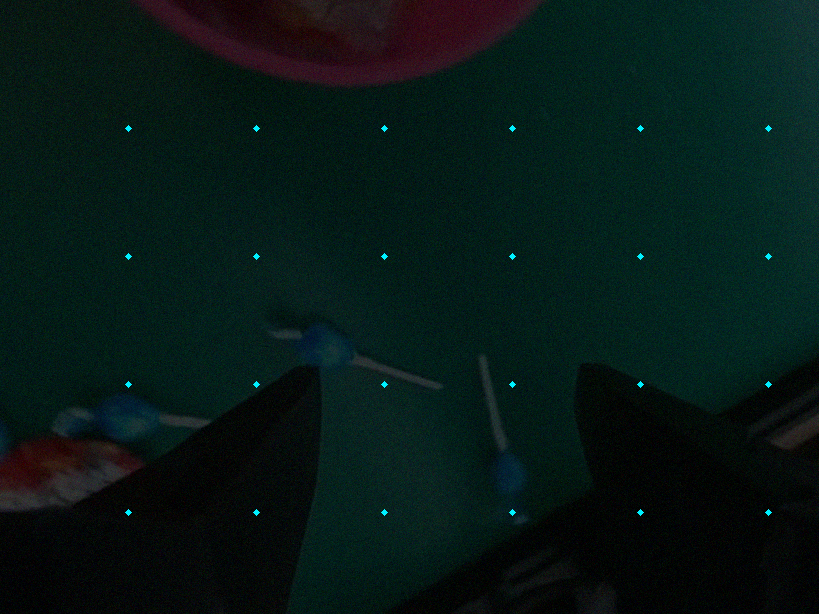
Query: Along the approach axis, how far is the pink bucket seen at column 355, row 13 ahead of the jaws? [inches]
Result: 4.1 in
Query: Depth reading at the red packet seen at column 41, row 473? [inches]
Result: 10.2 in
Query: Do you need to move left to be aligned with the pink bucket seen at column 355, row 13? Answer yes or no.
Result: yes
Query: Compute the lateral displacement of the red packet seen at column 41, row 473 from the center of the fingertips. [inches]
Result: 6.7 in to the left
